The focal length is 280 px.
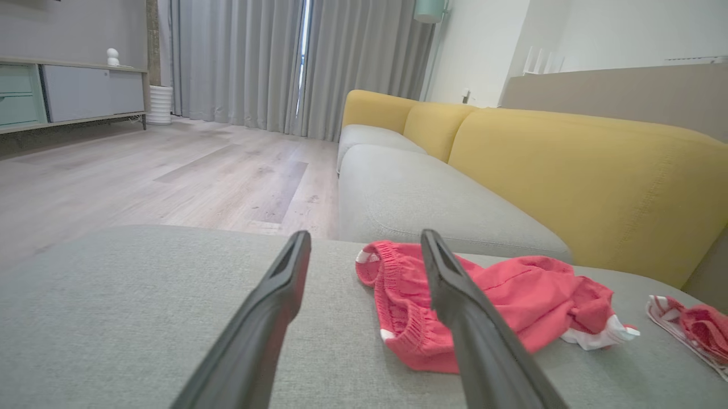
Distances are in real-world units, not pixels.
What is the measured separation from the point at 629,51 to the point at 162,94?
3.435m

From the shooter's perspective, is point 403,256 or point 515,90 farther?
point 515,90

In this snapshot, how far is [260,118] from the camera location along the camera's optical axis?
341.3cm

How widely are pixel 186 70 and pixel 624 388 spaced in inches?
161.55

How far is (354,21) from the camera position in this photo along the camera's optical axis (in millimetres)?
3116

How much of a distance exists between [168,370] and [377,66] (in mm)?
3680

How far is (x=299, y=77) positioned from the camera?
3.301m

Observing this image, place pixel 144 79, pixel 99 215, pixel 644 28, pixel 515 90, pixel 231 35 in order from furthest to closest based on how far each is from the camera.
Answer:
pixel 231 35, pixel 144 79, pixel 515 90, pixel 644 28, pixel 99 215

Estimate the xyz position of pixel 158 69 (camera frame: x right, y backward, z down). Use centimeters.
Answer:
(-195.3, -256.6, -141.2)

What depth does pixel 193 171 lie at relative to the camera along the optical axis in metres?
1.651

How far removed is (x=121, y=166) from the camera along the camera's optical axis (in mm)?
1526

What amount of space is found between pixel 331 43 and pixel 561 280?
3.590m

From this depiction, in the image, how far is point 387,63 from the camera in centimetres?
331.1

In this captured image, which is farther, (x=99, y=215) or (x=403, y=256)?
(x=99, y=215)

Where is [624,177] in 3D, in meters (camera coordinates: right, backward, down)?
(0.633, -0.653, -0.097)

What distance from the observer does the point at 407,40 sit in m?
3.242

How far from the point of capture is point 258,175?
1812mm

